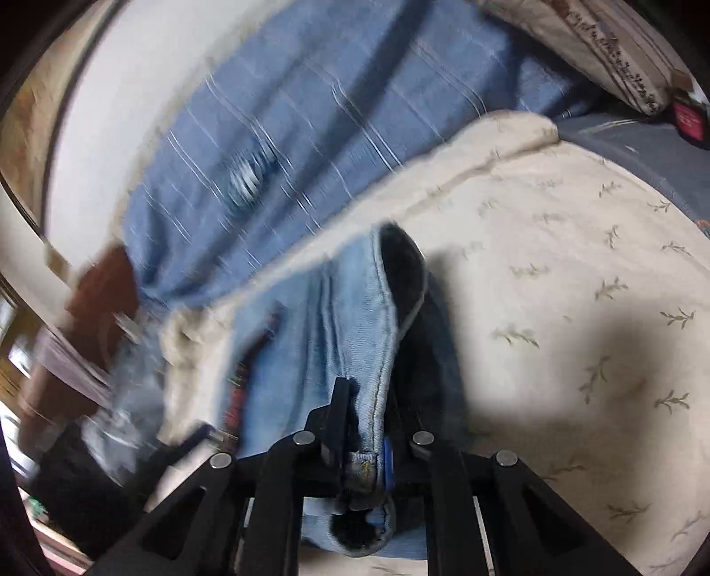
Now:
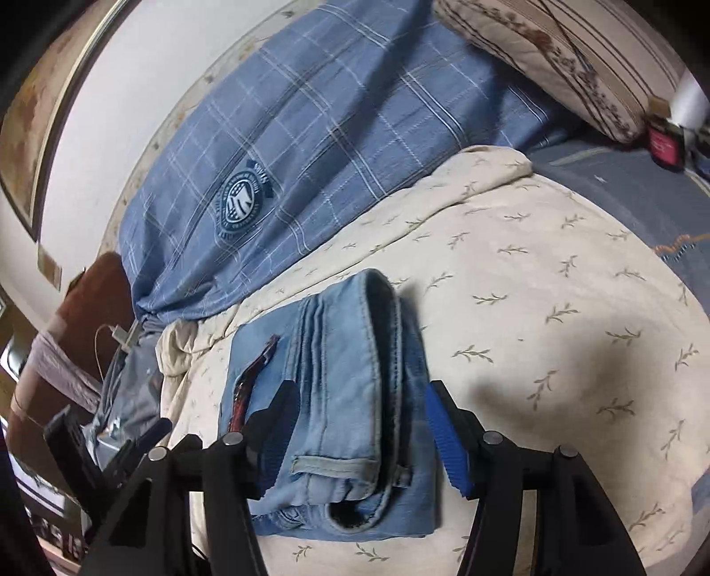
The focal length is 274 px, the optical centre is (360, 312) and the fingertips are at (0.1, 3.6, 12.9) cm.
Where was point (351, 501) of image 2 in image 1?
[357, 511]
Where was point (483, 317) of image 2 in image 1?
[523, 292]
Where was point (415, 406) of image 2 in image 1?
[445, 398]
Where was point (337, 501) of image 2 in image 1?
[339, 513]
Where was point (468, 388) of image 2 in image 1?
[510, 377]
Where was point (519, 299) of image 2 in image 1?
[562, 272]
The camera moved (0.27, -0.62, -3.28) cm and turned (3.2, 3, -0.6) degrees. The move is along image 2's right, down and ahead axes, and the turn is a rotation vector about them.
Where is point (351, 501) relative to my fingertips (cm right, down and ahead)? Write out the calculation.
Match in image 1: (357, 511)
Lens distortion: too large to triangulate
Estimated depth ~ 13.0 cm
Right of the camera ~ -0.5 cm
Down from the camera ~ 10.9 cm
From the fingertips = (right, down, depth) - fingertips = (-0.5, 10.9, 13.0) - (0.1, 3.6, 12.9) = (-0.6, 7.3, 0.1) cm
Between the fingers? no
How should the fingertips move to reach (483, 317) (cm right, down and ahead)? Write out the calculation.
Match in image 1: (523, 292)
Lens distortion: too large to triangulate
Estimated depth ~ 18.1 cm
Right of the camera ~ 8.8 cm
Down from the camera ~ 0.3 cm
From the fingertips = (right, down, depth) - fingertips = (8.8, 0.3, 18.1) - (0.1, 3.6, 12.9) = (8.7, -3.3, 5.2) cm
Between the fingers? no
